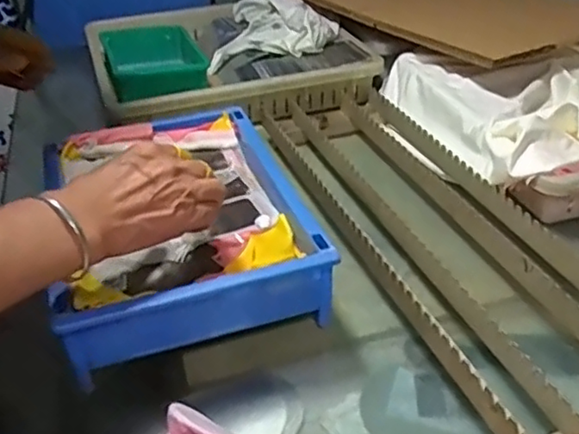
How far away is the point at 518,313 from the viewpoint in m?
0.575

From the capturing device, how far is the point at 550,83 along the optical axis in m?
0.831

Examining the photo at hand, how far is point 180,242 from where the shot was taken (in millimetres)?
569

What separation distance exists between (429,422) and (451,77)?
1.692 feet

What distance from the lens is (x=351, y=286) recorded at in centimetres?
61.1

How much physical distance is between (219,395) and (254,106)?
18.96 inches

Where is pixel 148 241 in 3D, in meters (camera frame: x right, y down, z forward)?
(-0.100, 0.018, 0.463)

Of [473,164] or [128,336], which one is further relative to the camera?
[473,164]

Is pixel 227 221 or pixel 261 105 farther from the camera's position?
pixel 261 105

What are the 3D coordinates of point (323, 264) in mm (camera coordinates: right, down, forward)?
(27, 38, 506)

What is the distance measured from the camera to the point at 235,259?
0.533 metres

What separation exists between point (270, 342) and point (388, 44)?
598 millimetres

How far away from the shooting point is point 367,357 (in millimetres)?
543

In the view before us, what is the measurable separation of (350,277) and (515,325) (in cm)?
15.8

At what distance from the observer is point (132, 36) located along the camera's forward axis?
1080mm

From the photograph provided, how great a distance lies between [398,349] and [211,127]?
0.344 meters

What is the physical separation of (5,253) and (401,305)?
0.301 meters

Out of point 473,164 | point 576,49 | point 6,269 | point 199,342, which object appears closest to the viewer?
point 6,269

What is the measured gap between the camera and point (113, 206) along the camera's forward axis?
17.42 inches

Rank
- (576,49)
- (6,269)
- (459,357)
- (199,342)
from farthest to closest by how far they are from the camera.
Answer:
1. (576,49)
2. (199,342)
3. (459,357)
4. (6,269)

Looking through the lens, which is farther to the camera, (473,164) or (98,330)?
(473,164)

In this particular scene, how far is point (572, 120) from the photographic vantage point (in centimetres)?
68.6

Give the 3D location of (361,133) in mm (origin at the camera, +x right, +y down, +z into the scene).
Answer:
(96, -111, 859)
